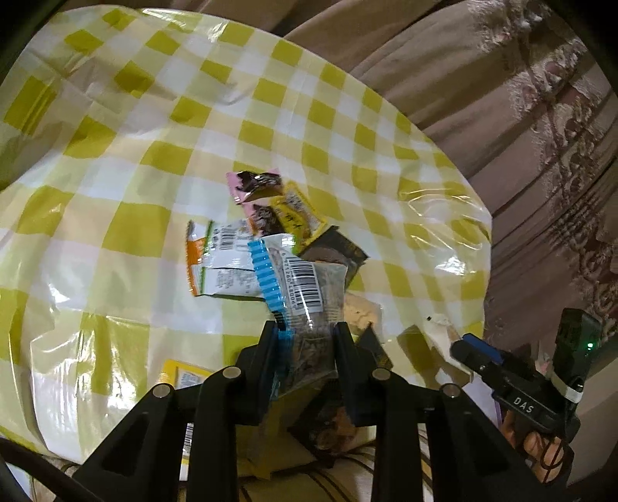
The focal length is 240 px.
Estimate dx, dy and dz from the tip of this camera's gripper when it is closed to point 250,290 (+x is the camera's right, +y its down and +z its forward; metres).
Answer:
(-0.042, -0.014, 0.054)

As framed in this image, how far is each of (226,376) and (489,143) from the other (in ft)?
2.792

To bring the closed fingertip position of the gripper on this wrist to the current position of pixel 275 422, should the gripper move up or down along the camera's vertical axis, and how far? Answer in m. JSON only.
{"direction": "down", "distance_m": 0.085}

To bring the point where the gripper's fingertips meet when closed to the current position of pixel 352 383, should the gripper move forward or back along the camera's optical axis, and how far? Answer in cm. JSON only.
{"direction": "back", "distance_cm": 5.7}

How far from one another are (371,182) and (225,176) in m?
0.303

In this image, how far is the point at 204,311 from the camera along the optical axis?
0.172 m

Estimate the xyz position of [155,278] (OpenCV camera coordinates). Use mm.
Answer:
(-117, 10, 161)

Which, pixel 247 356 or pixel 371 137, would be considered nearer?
pixel 247 356

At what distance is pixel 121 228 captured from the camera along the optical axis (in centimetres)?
16.0

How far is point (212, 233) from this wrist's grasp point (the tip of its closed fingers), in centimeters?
11.0

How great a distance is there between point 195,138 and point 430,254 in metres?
0.461

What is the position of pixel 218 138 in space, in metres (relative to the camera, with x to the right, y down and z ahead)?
(-0.122, -0.181, 0.289)

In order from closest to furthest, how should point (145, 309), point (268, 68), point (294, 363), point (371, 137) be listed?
point (294, 363) < point (145, 309) < point (268, 68) < point (371, 137)

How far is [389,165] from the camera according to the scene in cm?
46.4

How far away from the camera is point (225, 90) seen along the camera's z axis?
0.306 metres

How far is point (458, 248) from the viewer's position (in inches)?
16.29

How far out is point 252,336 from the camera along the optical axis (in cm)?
18.3

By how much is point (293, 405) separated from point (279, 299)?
11.1 centimetres

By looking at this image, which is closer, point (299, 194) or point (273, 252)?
point (273, 252)

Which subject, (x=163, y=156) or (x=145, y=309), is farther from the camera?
(x=163, y=156)

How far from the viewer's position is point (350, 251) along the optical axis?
0.275 meters

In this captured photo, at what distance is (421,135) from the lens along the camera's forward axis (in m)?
0.531

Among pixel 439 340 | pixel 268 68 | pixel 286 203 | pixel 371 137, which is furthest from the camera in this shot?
pixel 371 137

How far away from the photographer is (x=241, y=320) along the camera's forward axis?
185 millimetres

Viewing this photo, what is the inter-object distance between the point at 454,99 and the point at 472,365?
0.651 m

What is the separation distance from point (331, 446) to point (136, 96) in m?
0.445

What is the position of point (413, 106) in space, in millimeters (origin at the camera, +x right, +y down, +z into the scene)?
(285, -415, 473)
